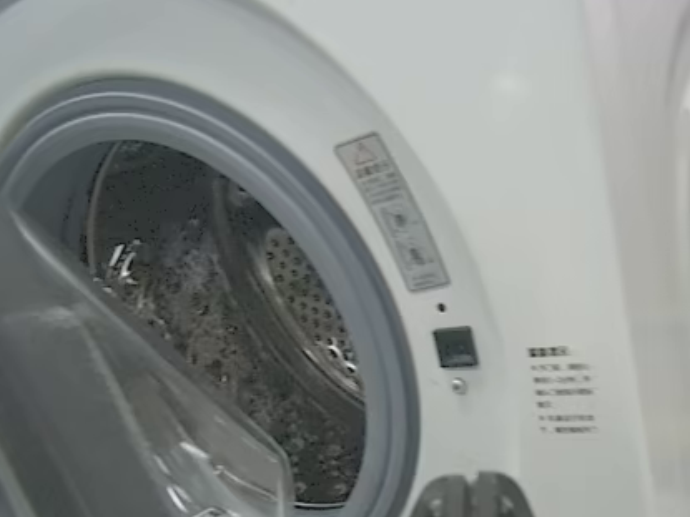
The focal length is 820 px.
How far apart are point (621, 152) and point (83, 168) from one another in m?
0.375

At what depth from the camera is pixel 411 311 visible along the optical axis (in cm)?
44.8

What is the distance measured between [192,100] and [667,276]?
27.9 cm

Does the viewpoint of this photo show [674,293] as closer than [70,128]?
Yes

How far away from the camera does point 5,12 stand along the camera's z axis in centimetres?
53.0

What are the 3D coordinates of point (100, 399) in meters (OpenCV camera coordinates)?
(-0.076, 0.045, 0.265)

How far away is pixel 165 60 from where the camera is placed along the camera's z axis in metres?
0.485

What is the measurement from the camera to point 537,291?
1.267 ft

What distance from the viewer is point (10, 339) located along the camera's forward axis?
0.256 meters

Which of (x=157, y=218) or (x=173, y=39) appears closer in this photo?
(x=173, y=39)

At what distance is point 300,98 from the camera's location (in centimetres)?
44.4

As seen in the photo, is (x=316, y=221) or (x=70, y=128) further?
(x=70, y=128)

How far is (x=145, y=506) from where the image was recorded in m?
0.266

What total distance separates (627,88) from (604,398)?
0.487 ft

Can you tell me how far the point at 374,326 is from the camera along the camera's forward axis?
457 mm

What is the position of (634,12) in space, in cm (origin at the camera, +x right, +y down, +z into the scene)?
(14.1, -12.0, 40.3)

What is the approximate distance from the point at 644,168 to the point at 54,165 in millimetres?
366

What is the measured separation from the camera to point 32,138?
55.7 centimetres

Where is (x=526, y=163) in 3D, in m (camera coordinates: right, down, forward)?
(0.082, -0.043, 0.374)

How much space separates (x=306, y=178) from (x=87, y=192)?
246 mm

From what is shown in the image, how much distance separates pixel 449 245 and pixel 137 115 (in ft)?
0.666

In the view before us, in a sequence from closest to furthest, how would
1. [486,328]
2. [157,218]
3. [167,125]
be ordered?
1. [486,328]
2. [167,125]
3. [157,218]

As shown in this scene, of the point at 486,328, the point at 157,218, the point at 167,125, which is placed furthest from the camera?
the point at 157,218
